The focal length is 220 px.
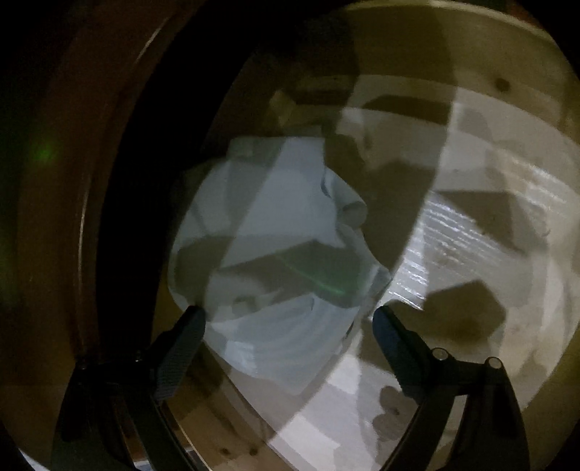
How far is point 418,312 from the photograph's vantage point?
10.5 centimetres

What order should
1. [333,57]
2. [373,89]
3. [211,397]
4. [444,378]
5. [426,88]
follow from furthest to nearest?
[211,397] > [333,57] > [373,89] > [426,88] > [444,378]

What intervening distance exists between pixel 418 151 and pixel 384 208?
4.3cm

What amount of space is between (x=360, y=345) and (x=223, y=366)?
0.153m

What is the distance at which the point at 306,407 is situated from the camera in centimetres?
14.0

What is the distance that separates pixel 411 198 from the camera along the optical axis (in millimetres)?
114

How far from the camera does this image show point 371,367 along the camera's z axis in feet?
0.383

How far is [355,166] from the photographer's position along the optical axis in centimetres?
13.9

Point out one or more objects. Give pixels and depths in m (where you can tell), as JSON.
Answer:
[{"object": "drawer floor", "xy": [471, 225], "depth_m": 0.090}, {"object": "light wooden drawer", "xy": [508, 54]}]

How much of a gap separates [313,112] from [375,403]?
0.226 metres

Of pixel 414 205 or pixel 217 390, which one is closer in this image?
pixel 414 205

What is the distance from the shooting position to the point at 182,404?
157mm

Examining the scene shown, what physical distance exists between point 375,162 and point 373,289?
80 millimetres

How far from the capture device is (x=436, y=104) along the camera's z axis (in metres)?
0.100

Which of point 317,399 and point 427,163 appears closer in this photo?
point 427,163

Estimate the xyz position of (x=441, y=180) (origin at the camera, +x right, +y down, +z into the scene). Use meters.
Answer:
(0.087, -0.037, 0.102)

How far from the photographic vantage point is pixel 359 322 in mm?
126

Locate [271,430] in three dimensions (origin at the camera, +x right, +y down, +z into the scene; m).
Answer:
(-0.017, 0.173, 0.156)
